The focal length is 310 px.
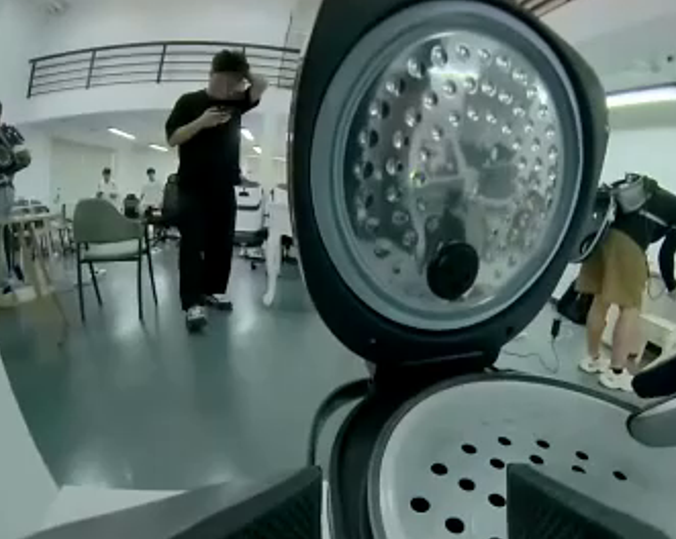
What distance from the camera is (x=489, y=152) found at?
0.198 metres

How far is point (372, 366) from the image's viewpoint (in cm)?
21.1

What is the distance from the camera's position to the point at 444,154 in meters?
0.190

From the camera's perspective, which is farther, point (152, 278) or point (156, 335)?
point (152, 278)

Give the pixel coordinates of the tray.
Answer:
[472,497]

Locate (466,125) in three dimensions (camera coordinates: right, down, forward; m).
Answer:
(0.080, -0.099, 0.187)

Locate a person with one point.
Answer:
(209,184)

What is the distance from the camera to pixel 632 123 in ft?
6.970

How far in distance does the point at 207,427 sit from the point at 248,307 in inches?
52.39

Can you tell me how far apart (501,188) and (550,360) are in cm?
210.8

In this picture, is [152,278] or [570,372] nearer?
[570,372]

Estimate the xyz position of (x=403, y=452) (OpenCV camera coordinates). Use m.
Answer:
(0.032, 0.100, 0.147)

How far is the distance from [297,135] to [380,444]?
6.51 inches

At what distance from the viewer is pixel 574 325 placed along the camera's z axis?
2.359 m

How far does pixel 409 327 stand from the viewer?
0.212 m

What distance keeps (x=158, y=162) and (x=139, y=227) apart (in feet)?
11.611

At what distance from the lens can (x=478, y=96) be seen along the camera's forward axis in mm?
181

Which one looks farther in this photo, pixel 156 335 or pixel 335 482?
pixel 156 335

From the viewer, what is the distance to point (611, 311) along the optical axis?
1531 mm
